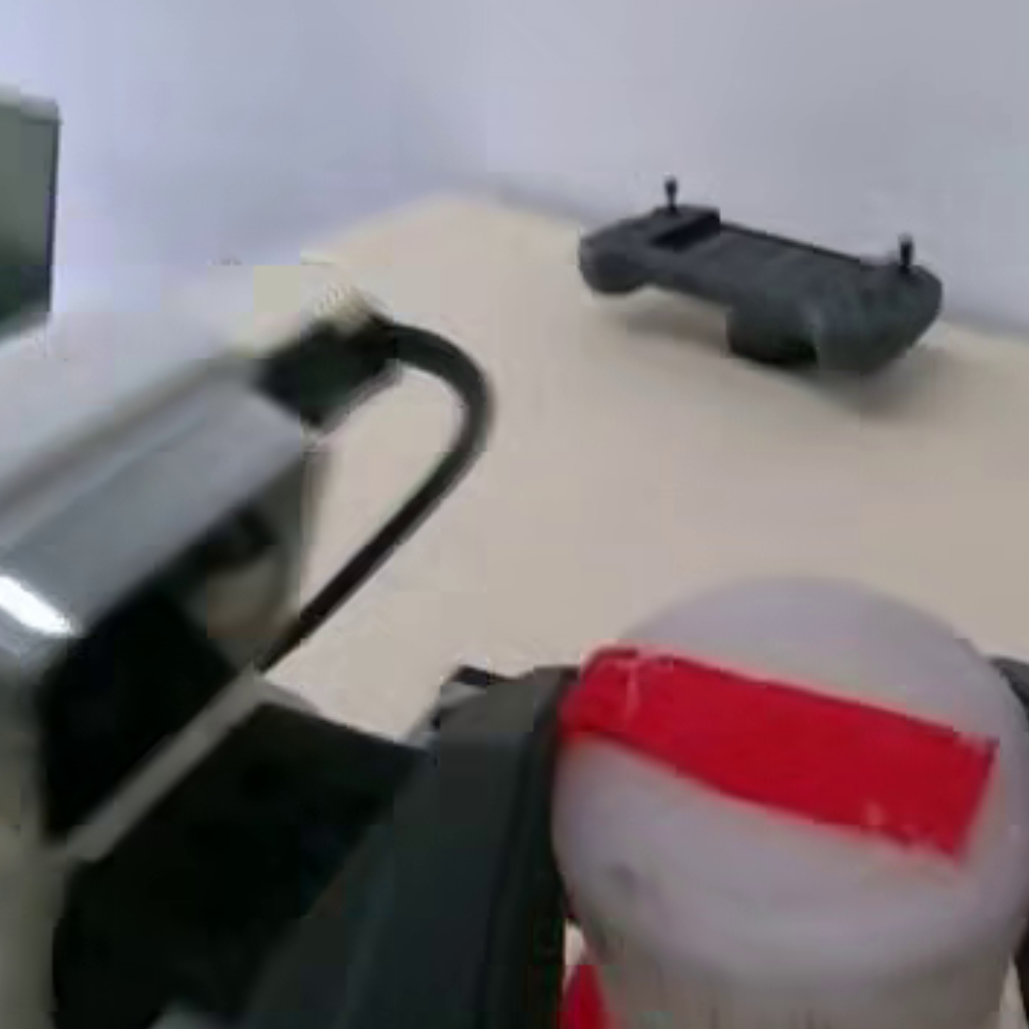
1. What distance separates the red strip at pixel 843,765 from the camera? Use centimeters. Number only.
7.9
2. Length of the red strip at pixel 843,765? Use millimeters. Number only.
31
